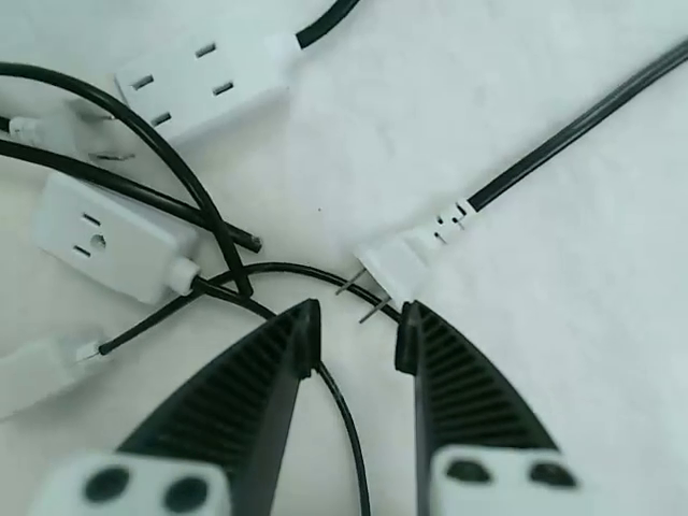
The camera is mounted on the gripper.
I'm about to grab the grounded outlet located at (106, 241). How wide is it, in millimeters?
31 mm
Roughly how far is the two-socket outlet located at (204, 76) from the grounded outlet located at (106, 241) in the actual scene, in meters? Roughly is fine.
My estimate is 0.06 m.
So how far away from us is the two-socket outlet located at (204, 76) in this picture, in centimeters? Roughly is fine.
About 16 cm.
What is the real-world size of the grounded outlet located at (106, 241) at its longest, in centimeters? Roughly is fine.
About 5 cm.
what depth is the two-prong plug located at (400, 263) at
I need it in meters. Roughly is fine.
0.17 m, roughly.
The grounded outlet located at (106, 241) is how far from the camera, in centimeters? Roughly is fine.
About 17 cm from the camera.
